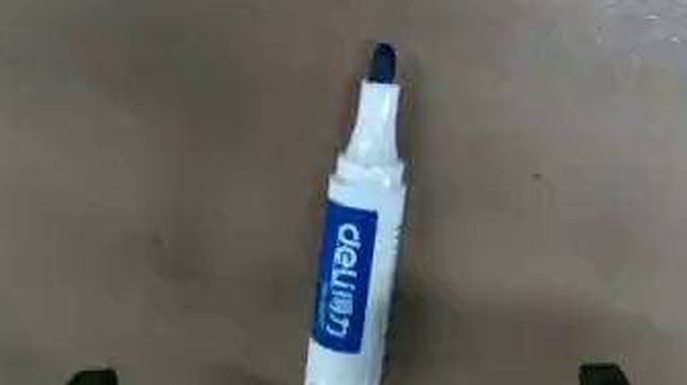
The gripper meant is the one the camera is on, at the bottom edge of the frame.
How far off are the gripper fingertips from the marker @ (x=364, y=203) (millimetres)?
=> 36 millimetres
